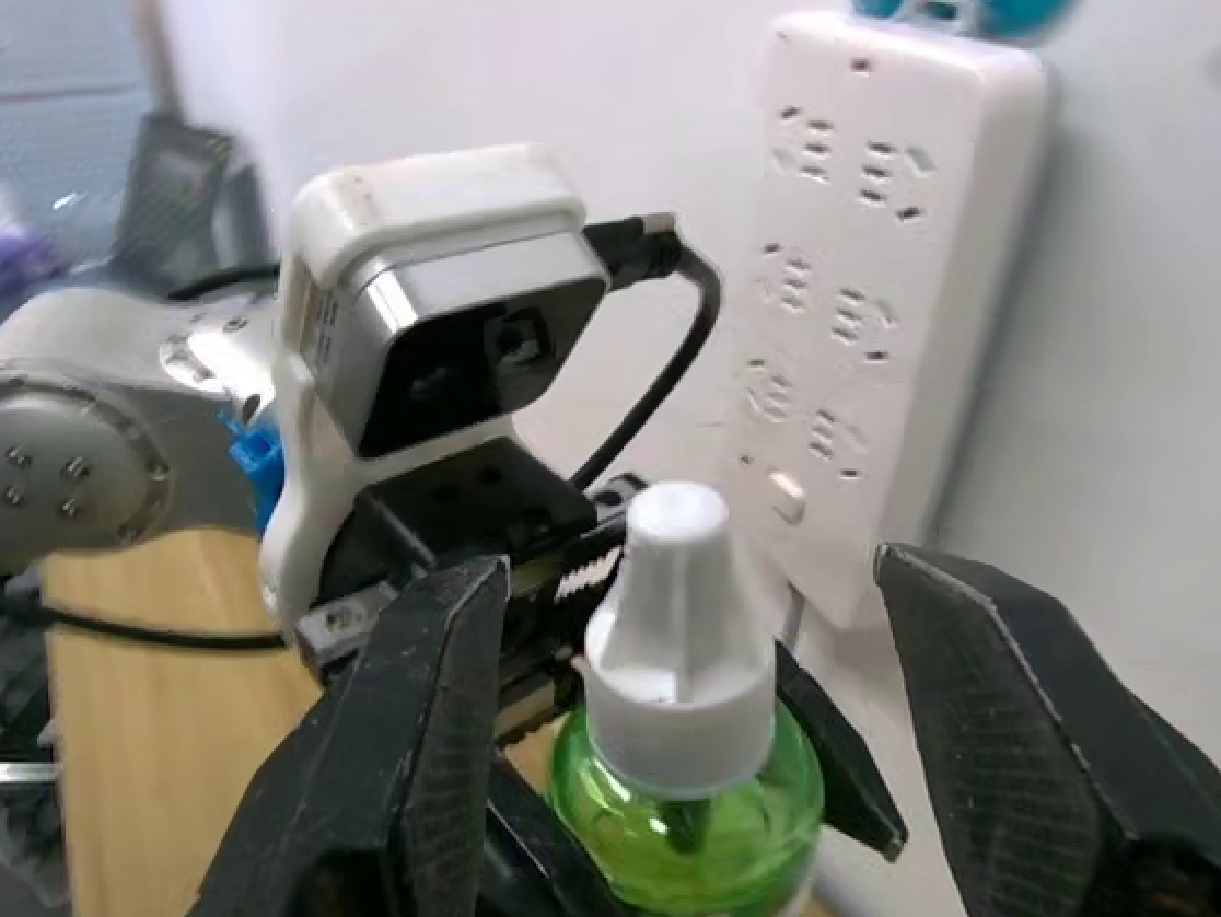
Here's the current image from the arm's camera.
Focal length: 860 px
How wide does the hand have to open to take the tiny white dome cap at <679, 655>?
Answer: Roughly 2.6 centimetres.
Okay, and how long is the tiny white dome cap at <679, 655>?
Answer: Roughly 4.5 centimetres.
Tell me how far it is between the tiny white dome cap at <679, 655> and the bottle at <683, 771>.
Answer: Roughly 1.8 centimetres.
